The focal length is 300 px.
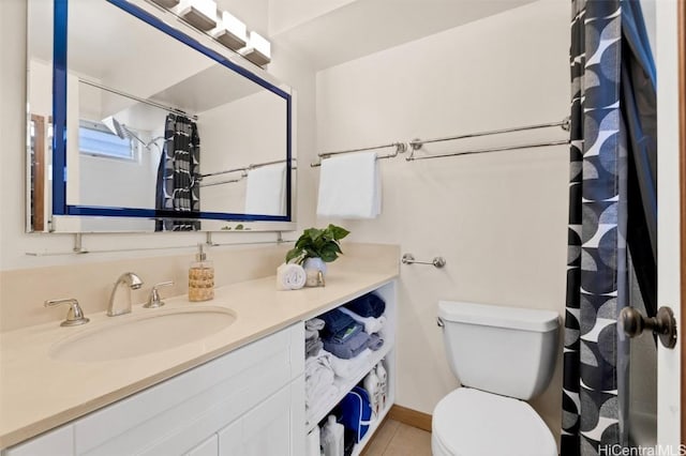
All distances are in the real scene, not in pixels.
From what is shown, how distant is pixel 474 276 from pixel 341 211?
760 mm

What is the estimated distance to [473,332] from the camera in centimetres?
131

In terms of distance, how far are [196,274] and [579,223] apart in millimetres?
1345

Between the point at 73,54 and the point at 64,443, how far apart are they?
1.05 meters

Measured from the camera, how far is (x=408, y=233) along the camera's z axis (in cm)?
166

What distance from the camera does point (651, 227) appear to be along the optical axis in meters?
0.74

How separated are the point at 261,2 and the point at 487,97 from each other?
50.7 inches

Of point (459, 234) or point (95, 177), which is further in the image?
point (459, 234)

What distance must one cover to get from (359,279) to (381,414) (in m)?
0.72

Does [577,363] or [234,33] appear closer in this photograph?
[577,363]

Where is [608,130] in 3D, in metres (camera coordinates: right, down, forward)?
(0.73, -0.27, 0.82)

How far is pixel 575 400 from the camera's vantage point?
3.27 ft

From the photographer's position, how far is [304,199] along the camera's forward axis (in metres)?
1.91

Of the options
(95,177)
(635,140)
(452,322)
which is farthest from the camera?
(452,322)

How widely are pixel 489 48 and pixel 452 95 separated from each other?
0.26 metres

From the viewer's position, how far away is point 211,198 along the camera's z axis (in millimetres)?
1323

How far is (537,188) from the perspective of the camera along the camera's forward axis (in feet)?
4.45

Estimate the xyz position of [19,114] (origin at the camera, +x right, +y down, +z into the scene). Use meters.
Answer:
(-0.88, -0.31, 0.81)

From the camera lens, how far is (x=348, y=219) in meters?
1.87

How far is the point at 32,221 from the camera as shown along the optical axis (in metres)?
0.83

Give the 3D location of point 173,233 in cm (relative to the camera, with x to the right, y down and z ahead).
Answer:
(-67, 2, 118)

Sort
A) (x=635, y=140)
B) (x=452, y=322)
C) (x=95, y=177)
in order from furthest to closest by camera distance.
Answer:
(x=452, y=322) > (x=95, y=177) > (x=635, y=140)

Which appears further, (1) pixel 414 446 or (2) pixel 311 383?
(1) pixel 414 446
